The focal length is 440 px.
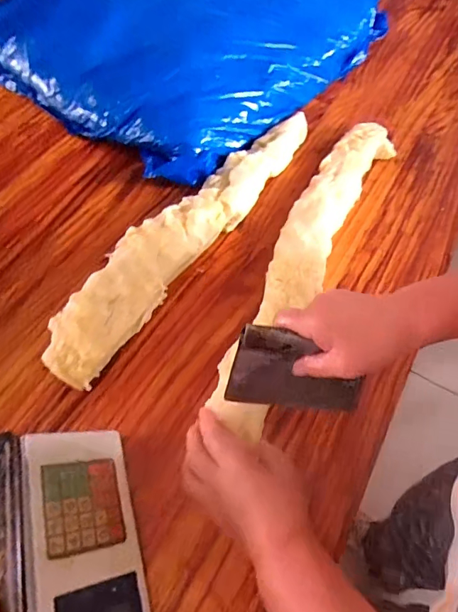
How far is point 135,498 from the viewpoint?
0.47 m

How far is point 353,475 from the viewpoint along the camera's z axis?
0.48 meters

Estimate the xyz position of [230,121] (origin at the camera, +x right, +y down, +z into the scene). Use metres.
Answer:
(0.003, -0.296, 0.689)

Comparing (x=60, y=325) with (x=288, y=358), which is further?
(x=60, y=325)

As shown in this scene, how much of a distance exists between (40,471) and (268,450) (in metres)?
0.21

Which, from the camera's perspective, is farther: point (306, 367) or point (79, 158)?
point (79, 158)

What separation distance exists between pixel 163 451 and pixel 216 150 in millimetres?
447

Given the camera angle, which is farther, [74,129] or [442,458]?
[442,458]

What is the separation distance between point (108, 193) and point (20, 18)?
0.41 meters

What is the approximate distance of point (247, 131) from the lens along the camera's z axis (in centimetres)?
70.2

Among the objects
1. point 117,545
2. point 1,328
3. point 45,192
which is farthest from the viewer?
point 45,192

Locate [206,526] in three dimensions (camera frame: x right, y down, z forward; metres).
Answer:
(-0.021, 0.219, 0.461)

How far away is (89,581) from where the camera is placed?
400mm

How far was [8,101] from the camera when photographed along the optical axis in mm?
784

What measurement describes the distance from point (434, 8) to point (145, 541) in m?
1.19

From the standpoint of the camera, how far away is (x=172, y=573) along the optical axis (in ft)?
1.45

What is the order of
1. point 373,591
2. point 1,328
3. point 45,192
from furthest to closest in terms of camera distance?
1. point 373,591
2. point 45,192
3. point 1,328

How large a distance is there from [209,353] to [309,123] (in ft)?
1.54

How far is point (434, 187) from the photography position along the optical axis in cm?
68.1

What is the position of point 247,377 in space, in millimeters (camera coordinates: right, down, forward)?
(19, 67, 426)

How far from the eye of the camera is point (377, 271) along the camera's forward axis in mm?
613

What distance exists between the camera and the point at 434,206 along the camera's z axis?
66.3 centimetres

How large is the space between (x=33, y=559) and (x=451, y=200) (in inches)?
27.19
